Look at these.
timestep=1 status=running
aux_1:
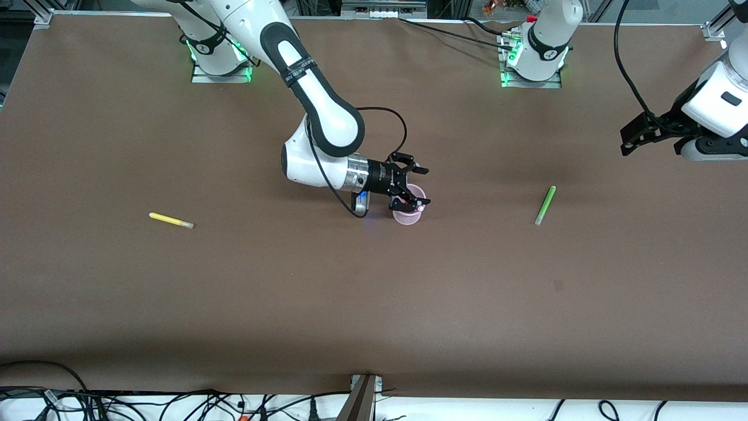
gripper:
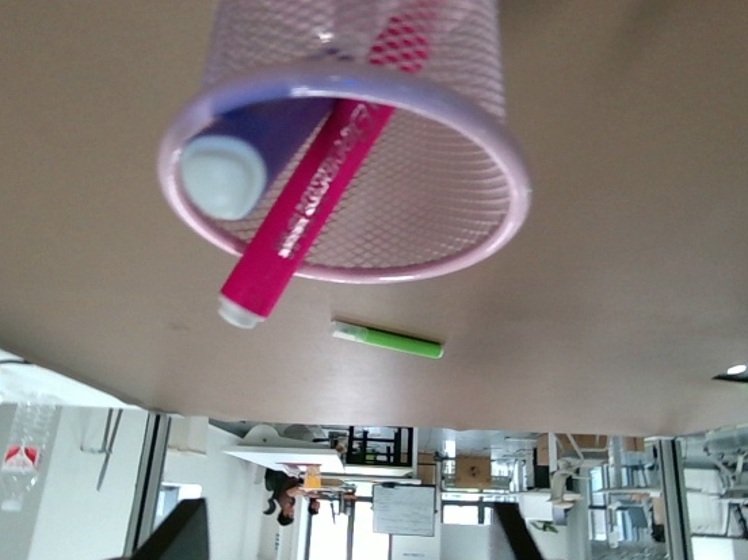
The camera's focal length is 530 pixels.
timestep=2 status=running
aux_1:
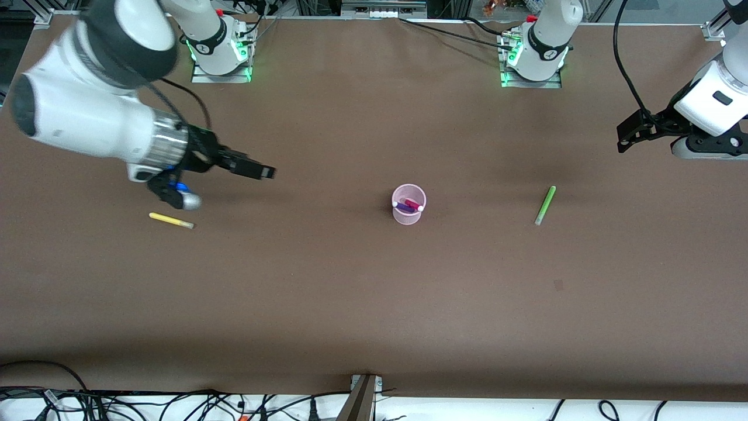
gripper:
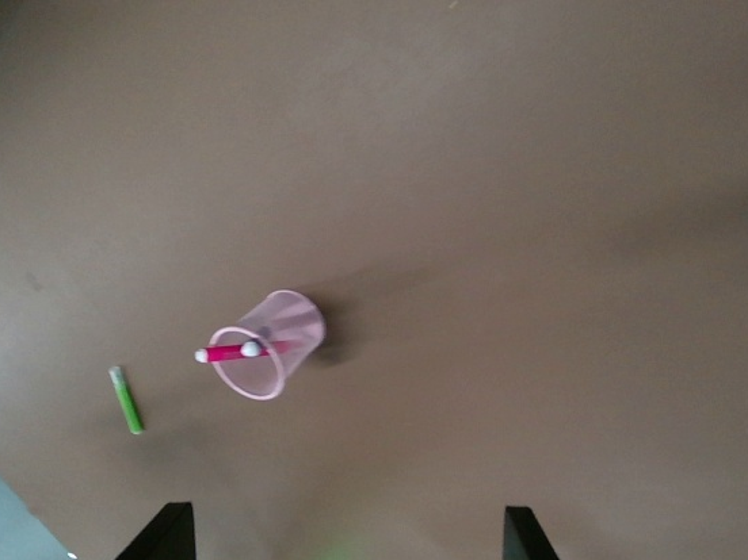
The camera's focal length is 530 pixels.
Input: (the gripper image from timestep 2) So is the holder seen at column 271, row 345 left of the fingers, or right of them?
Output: Left.
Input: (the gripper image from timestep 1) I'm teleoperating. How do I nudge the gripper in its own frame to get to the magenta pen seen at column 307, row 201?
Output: 1.1 centimetres left, 9.5 centimetres up, 1.1 centimetres back.
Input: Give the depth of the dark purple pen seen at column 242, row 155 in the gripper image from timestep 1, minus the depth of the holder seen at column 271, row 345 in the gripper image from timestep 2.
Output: -41.6 centimetres.
